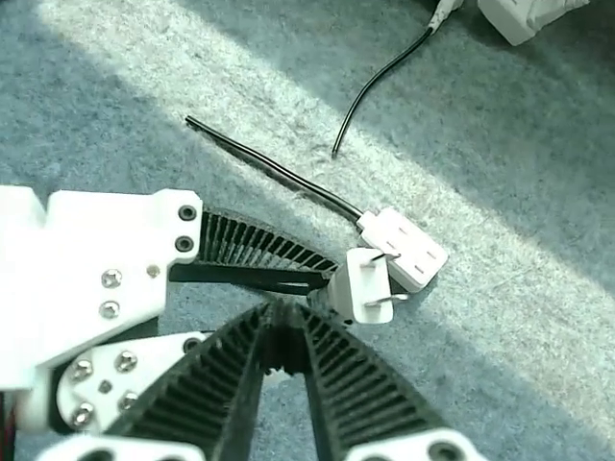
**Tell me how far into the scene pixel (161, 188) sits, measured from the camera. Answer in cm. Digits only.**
25.9

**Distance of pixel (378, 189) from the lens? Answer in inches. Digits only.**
11.0

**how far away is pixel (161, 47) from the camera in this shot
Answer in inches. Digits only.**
11.2

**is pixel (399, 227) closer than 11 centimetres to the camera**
No

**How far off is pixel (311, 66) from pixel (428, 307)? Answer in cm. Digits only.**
17.9

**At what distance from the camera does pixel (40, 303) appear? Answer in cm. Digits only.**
10.9

